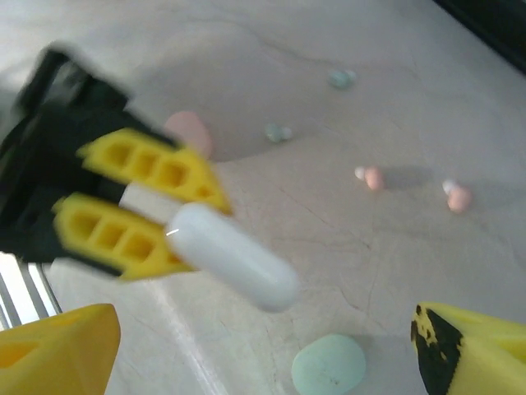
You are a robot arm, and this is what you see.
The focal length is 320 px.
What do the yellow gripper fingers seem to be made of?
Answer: They seem to be made of plastic.
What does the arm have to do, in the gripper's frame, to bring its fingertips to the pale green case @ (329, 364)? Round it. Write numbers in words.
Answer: Five centimetres to the right, then fifteen centimetres down, then ten centimetres forward
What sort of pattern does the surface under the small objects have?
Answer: It has a grey, marble-like look with faint veins running across it.
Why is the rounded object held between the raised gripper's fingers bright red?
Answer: It isn't red; the held object is white.
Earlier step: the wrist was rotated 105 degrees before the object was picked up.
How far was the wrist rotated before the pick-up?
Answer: 105 degrees
